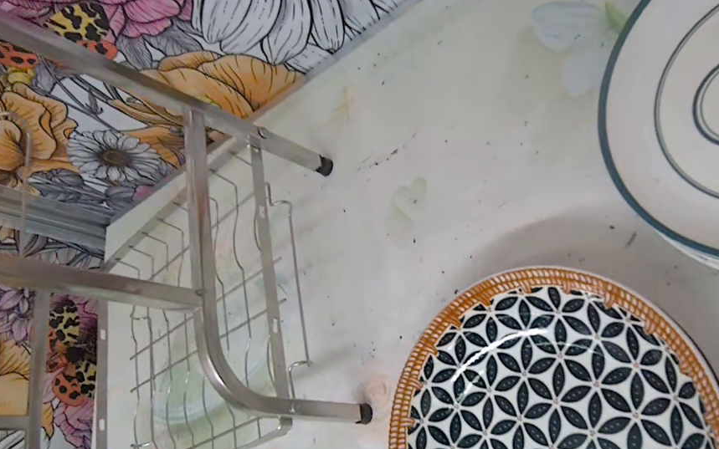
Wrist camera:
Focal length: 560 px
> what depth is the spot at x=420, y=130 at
Approx. 19.3 in.
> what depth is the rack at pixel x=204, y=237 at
Approx. 16.0 in.
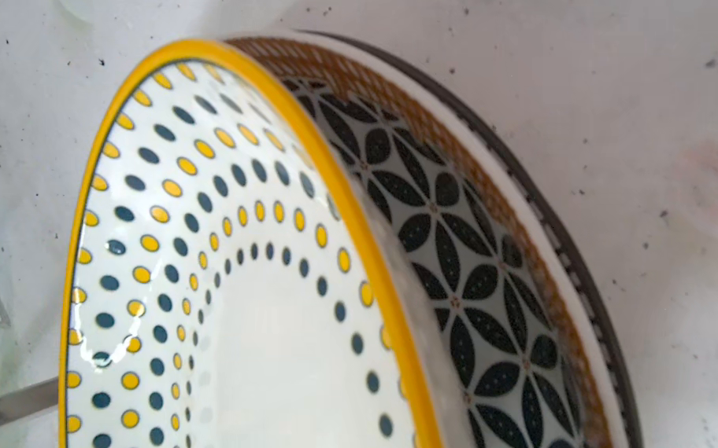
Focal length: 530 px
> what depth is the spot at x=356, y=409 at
Approx. 5.5 in.
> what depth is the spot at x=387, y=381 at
Approx. 5.1 in.
